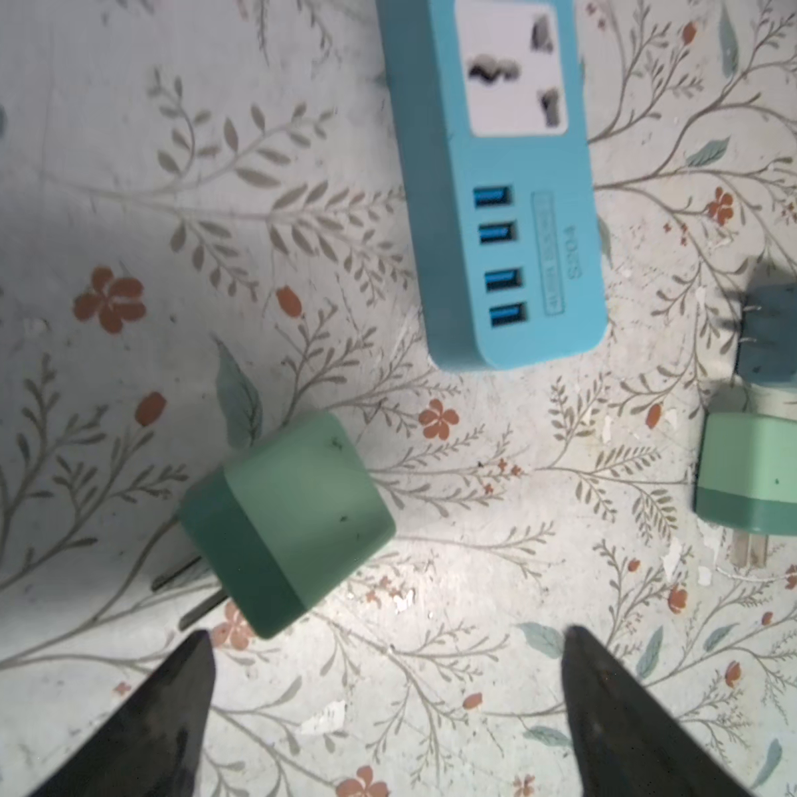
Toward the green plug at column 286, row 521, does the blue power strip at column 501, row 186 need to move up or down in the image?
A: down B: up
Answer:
A
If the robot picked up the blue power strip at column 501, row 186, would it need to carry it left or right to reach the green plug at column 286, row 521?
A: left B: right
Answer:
A
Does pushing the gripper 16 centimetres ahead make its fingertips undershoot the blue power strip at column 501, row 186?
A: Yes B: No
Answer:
B
